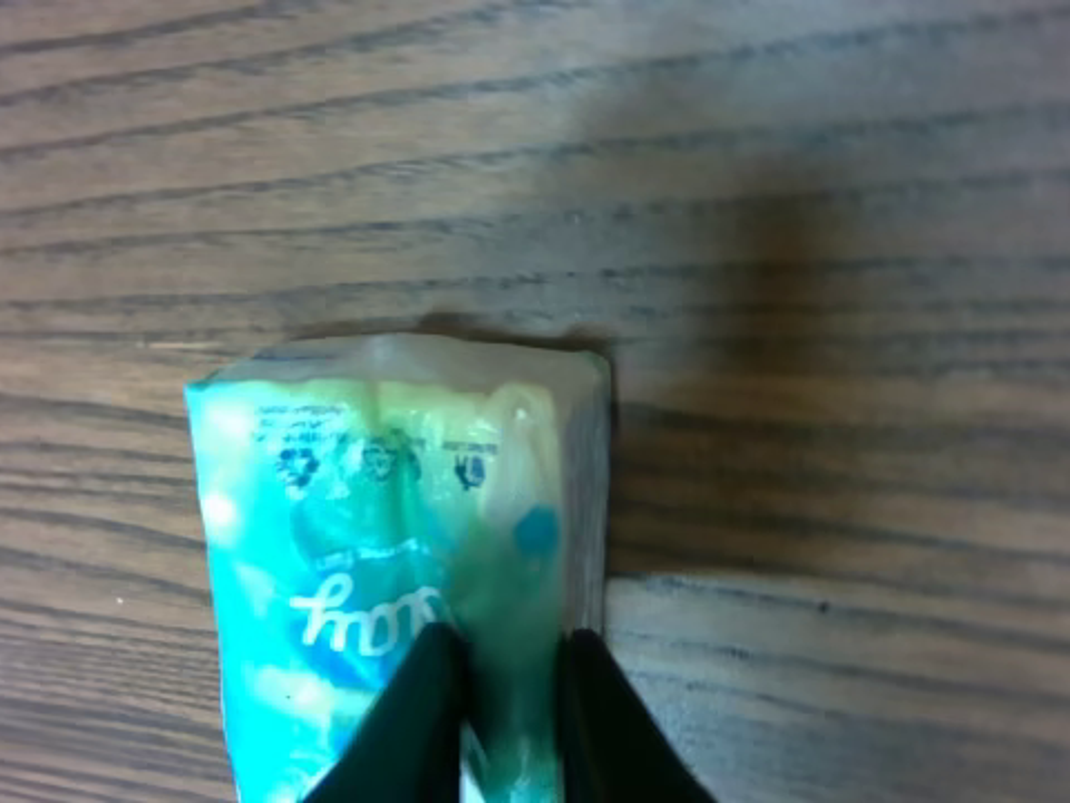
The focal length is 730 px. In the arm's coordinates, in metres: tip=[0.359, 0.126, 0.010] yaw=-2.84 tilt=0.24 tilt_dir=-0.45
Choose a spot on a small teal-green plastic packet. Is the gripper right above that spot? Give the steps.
Small teal-green plastic packet: at (402, 449)
Going straight down, the gripper lands at: (531, 663)
Error right in the picture ≈ -0.014 m
Error up in the picture ≈ 0.030 m
Picture right, in the arm's axes = (cos(yaw), sin(yaw)) = (cos(-2.84), sin(-2.84)) = (-0.955, -0.297)
Picture up, in the arm's axes = (-sin(yaw), cos(yaw)) = (0.297, -0.955)
Move = error right * picture right + error up * picture up = -0.014 * (-0.955, -0.297) + 0.030 * (0.297, -0.955) = (0.022, -0.024) m
New position = tip + move = (0.359, 0.126) + (0.022, -0.024) = (0.381, 0.102) m
Length of the move = sqrt(0.022^2 + (-0.024)^2) = 0.033 m
Lined up (within 0.02 m)? 0.033 >= 0.02, so no
